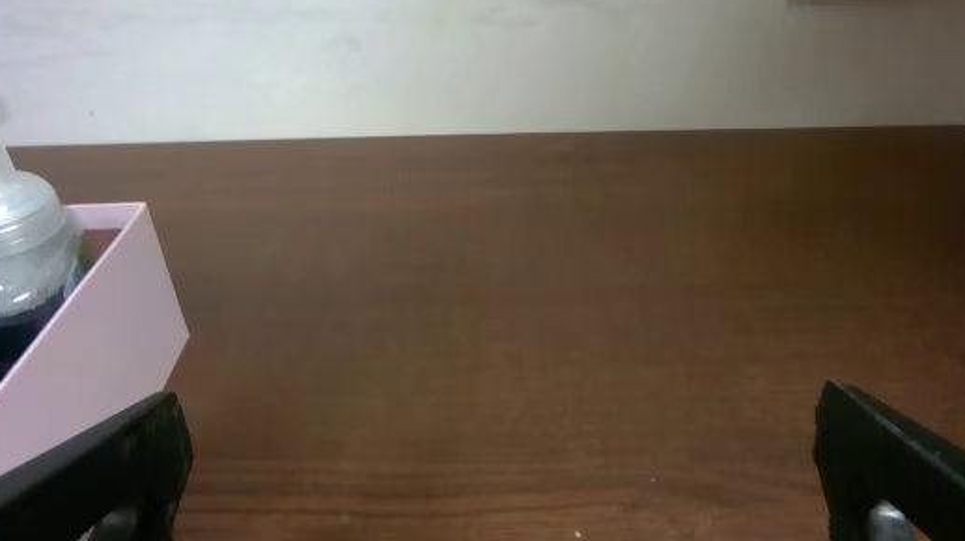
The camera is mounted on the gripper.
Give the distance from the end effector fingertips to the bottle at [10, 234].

25.1 cm

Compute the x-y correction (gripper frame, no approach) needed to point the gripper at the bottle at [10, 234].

left by 19.7 cm and down by 4.4 cm

